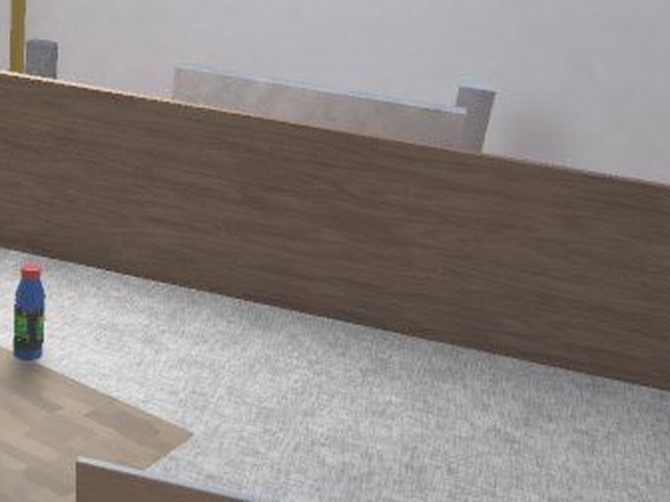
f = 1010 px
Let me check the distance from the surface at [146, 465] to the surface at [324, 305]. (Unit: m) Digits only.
0.59
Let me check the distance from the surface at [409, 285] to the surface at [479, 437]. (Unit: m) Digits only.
0.34
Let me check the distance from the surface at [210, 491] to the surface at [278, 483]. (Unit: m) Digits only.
0.44
